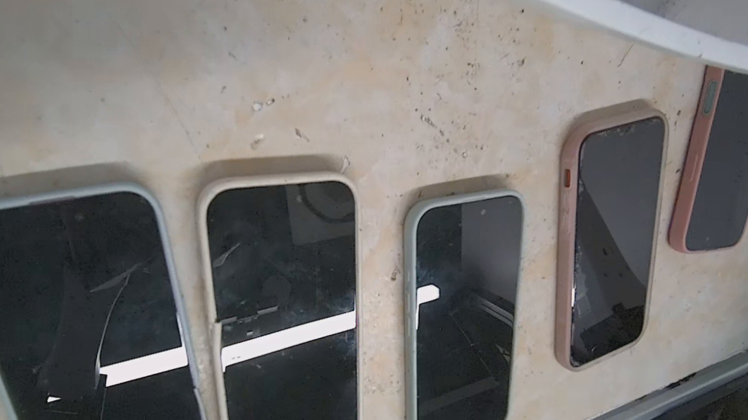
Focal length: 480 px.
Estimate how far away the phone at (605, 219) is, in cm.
29.3
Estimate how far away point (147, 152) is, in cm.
19.1
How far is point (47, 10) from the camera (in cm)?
16.5
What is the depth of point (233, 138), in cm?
20.2
